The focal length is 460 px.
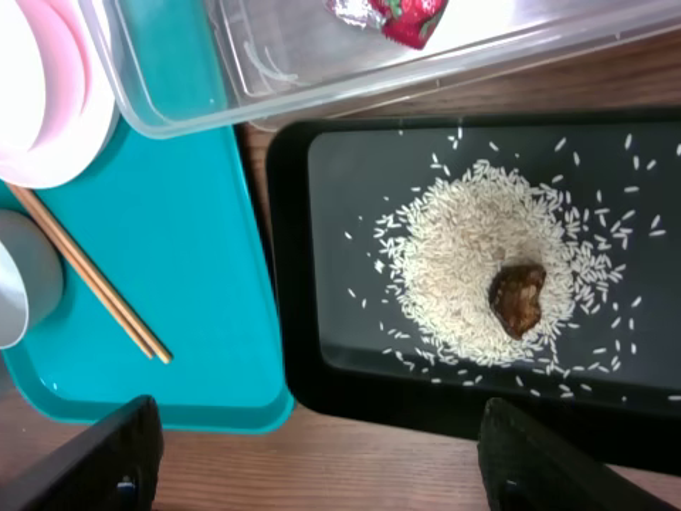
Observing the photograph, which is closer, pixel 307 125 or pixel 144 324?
pixel 307 125

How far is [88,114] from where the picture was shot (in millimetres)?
308

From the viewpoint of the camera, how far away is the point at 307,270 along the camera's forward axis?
1.038 ft

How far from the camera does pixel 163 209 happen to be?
0.336 metres

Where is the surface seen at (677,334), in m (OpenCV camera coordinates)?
(0.188, 0.044, 0.265)

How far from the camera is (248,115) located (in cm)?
18.7

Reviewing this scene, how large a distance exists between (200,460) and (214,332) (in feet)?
0.467

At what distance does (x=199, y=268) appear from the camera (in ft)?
1.131

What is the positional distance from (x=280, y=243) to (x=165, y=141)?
0.113m

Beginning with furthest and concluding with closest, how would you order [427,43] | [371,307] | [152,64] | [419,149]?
[371,307]
[419,149]
[427,43]
[152,64]

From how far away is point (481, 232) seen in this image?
275mm

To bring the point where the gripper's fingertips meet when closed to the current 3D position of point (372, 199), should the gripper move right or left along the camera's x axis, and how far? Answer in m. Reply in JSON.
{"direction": "right", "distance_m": 0.025}

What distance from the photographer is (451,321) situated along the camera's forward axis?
0.982 ft

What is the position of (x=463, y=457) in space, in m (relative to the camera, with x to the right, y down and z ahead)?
(0.088, 0.146, 0.335)

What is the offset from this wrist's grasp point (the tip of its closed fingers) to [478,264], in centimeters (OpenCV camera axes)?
(8.8, -2.9, 18.6)

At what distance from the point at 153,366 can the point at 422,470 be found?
0.775ft

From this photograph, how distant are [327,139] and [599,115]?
14.8cm

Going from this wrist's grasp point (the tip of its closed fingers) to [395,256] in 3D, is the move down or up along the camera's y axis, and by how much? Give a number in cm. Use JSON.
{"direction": "up", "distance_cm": 3.4}

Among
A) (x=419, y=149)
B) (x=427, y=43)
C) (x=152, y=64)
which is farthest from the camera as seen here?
(x=419, y=149)

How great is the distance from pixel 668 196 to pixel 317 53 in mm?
204

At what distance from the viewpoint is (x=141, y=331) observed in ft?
1.223

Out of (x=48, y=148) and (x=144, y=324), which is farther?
(x=144, y=324)

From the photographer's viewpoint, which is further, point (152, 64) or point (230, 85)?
point (230, 85)

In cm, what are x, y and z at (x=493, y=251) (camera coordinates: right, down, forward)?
(8.9, -0.2, 27.5)

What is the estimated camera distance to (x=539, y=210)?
26.4 centimetres

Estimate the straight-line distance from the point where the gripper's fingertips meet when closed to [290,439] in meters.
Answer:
0.307

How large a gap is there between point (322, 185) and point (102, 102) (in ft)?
0.525
